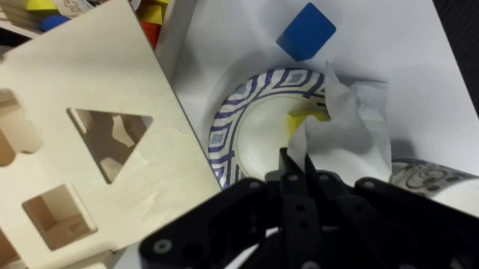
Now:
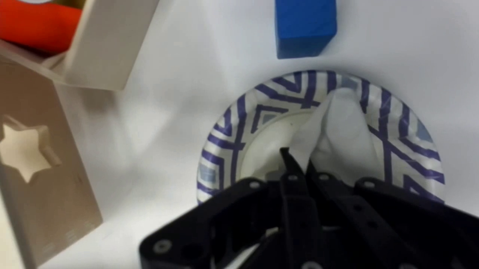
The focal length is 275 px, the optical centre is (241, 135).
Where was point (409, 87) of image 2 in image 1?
[383, 59]
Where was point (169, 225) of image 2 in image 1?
on the gripper
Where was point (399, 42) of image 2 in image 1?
[375, 27]
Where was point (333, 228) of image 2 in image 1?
on the gripper
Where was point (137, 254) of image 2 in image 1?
on the gripper
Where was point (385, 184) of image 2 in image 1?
on the gripper
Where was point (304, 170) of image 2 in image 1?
on the gripper
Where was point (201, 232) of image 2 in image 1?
on the gripper
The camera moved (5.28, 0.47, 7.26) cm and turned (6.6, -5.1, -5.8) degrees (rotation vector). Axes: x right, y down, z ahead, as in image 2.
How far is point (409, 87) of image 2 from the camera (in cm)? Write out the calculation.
In image 1: (383, 59)
Lens distortion: small
Without the rotation = (383, 59) rotated by (-6.6, 5.1, 5.8) degrees = (418, 105)
Parallax in y = 105 - 87 = 18 px
Pixels from centre = 105 - 135 = -30 px
Depth = (focal length * move down - pixels from centre * move ahead) / parallax = (275 * 0.47 - (-30) * 7.26) / 18 = (129.25 - (-217.8)) / 18 = 347.05 / 18 = 19.3 cm
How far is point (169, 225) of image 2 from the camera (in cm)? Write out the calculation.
In image 1: it moves with the camera, so can't triangulate
Estimated depth ≈ 9.6 cm
